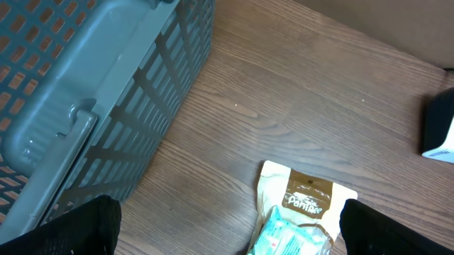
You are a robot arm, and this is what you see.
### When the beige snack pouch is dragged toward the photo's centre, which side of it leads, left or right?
Left.

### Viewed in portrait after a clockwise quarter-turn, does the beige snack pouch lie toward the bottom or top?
Bottom.

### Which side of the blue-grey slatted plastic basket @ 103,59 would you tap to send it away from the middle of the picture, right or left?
Right.

